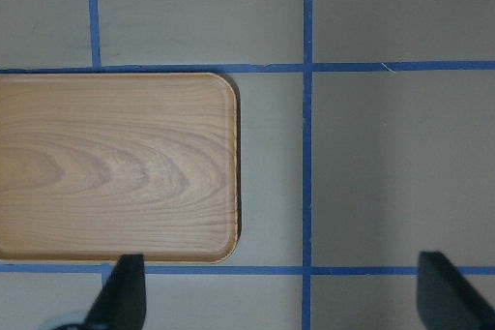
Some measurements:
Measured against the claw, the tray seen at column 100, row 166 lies left.
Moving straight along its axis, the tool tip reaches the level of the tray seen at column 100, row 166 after 36.6 cm.
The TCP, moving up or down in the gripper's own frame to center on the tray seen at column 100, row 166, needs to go 6.0 cm down.
